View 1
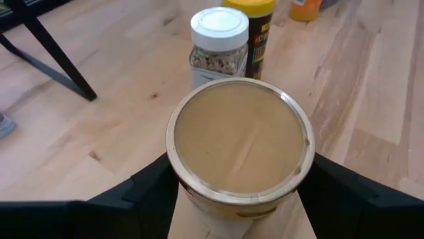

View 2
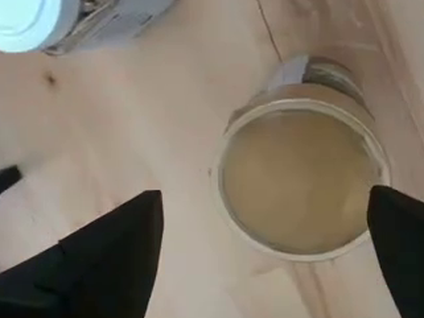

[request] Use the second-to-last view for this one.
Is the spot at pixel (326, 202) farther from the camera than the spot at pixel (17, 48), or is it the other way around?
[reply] The spot at pixel (17, 48).
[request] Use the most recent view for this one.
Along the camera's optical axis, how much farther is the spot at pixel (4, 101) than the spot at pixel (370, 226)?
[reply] 0.185 m.
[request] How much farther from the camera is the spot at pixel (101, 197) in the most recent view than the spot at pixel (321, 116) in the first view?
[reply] 0.055 m.
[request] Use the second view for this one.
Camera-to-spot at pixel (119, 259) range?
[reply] 0.078 m.
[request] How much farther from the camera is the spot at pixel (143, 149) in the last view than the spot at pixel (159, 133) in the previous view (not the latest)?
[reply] 0.045 m.
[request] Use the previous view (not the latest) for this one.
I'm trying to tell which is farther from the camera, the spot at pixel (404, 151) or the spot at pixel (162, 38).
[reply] The spot at pixel (162, 38).
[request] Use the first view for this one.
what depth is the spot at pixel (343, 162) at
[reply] 0.212 m.
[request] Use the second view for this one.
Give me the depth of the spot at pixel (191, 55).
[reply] 0.248 m.
